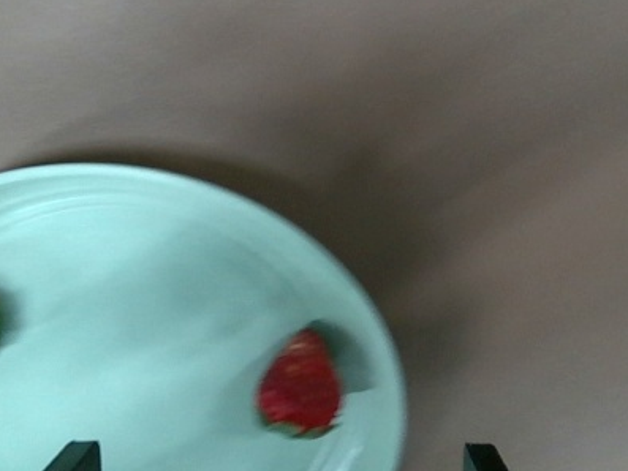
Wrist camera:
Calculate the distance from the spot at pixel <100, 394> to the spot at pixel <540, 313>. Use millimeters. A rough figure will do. about 170 millimeters
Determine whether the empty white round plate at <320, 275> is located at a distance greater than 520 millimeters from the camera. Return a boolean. can't see any empty white round plate
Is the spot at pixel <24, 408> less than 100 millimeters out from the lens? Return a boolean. false
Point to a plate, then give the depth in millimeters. <130, 267>, 211 millimeters
